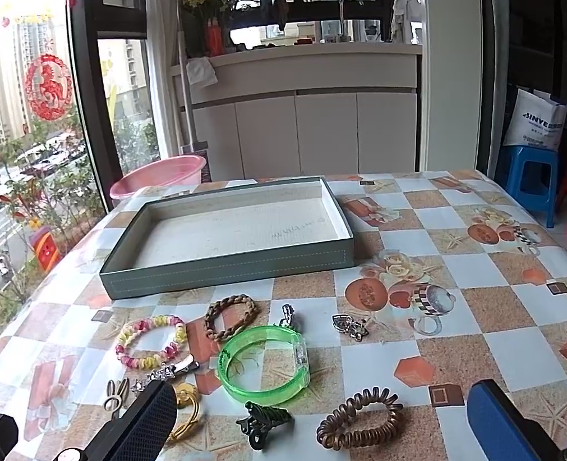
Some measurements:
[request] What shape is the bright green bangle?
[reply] The bright green bangle is a round ring.
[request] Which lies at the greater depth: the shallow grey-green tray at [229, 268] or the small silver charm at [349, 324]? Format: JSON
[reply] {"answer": "shallow grey-green tray"}
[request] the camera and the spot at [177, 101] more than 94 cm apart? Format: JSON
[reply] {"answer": true}
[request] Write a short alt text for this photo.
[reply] Bracelets, hair ties and small trinkets lie on a patterned tablecloth near a window.
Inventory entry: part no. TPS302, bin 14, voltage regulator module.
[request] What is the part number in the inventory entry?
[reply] TPS302
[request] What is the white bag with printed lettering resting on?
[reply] The white bag is resting on a blue plastic stool.
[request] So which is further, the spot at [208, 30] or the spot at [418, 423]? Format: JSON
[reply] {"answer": "spot at [208, 30]"}
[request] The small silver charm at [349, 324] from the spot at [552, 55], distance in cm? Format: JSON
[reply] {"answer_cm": 216.0}
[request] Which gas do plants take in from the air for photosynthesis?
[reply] Carbon dioxide
